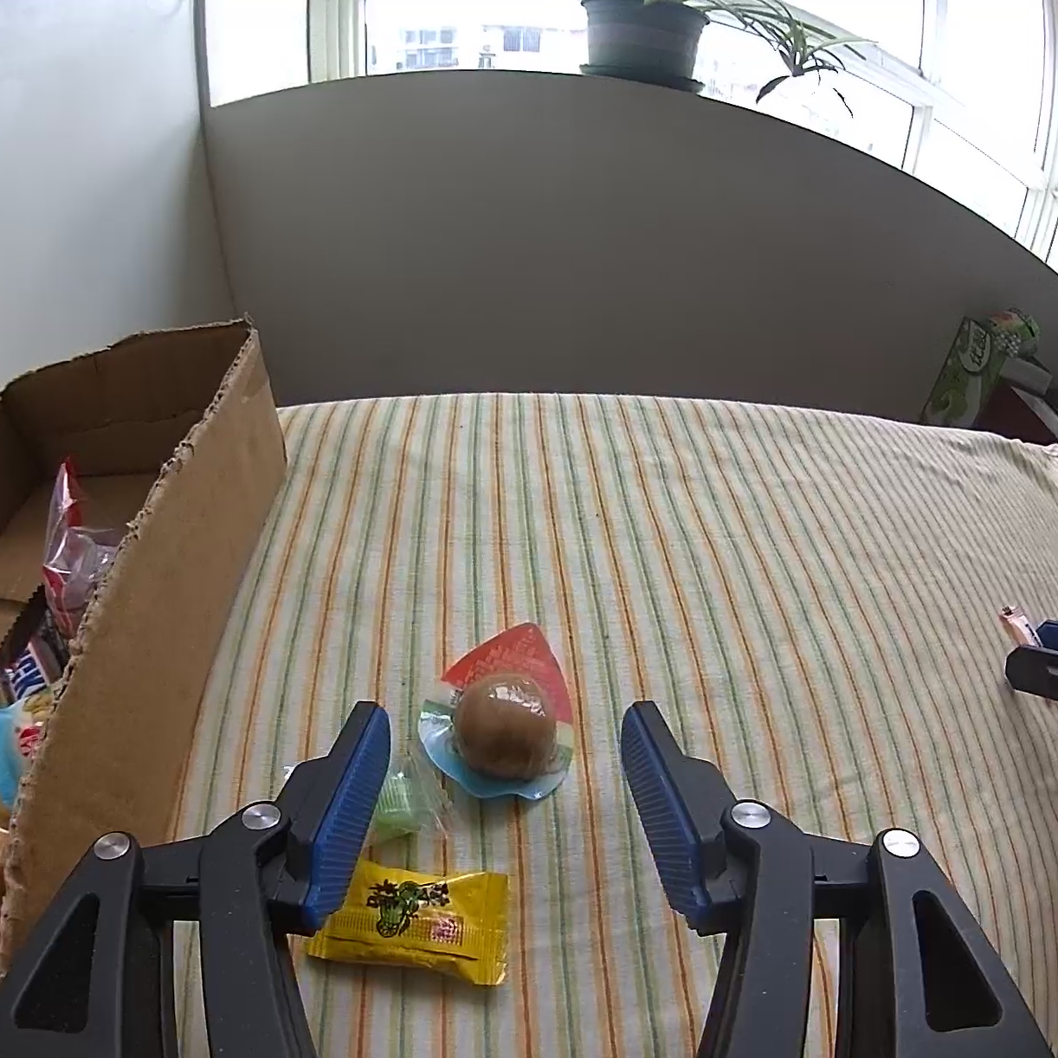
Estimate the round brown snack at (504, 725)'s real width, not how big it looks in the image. 0.024 metres, roughly.
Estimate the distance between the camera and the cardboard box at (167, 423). 0.184 metres.
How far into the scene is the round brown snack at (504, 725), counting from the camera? Looks like 0.121 metres.
